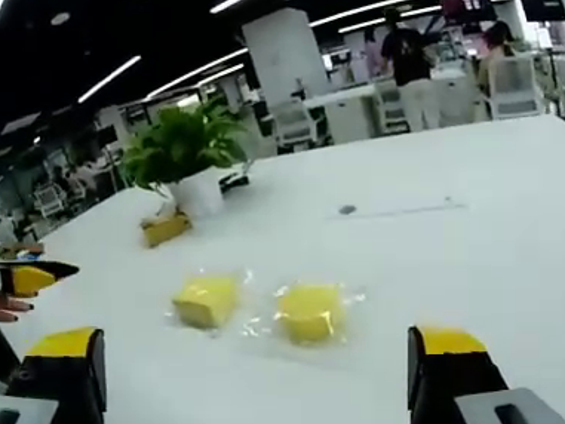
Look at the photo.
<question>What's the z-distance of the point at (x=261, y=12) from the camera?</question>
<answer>Roughly 5073 millimetres.</answer>
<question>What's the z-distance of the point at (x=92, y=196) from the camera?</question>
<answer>Roughly 5009 millimetres.</answer>
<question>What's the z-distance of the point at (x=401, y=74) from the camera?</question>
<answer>Roughly 2558 millimetres.</answer>
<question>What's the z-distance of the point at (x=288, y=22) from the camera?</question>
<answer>Roughly 5168 millimetres.</answer>
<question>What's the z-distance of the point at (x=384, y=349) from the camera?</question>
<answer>Roughly 307 millimetres.</answer>
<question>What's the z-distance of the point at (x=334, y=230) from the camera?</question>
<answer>Roughly 594 millimetres.</answer>
